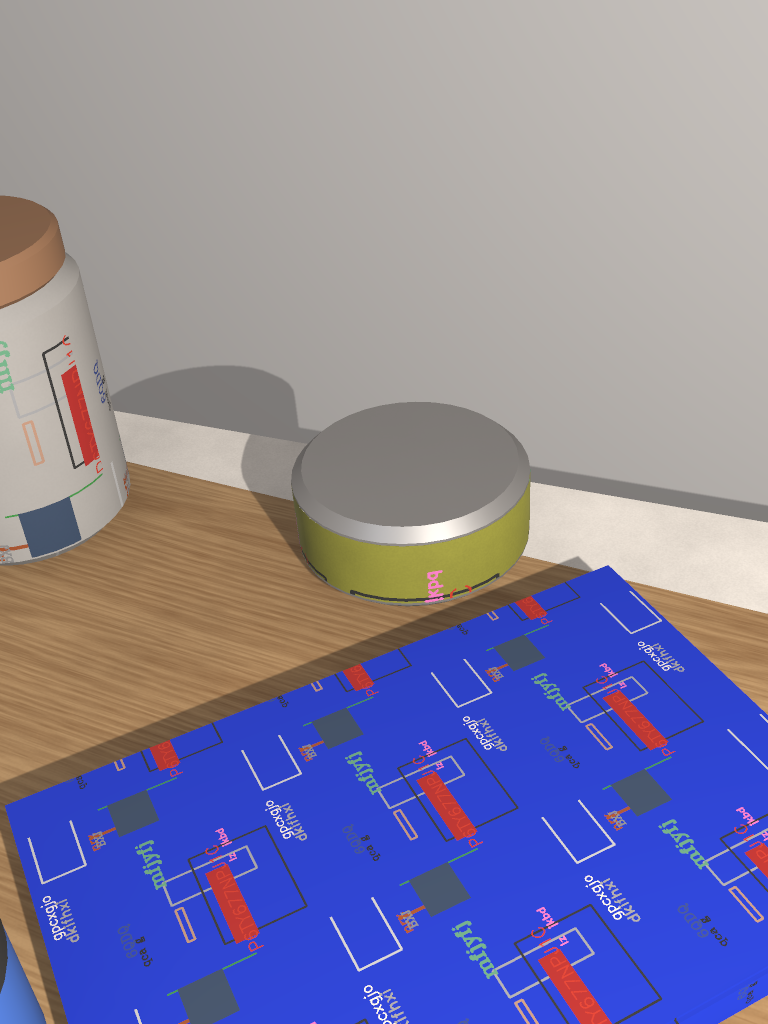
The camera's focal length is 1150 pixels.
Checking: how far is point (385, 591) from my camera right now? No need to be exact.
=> 39 cm
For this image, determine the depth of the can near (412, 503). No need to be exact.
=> 39 cm
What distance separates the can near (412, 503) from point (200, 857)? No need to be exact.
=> 14 cm
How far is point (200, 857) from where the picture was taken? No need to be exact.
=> 31 cm
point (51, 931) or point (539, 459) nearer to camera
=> point (51, 931)
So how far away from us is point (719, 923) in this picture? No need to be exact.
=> 28 cm
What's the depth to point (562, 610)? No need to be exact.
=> 37 cm
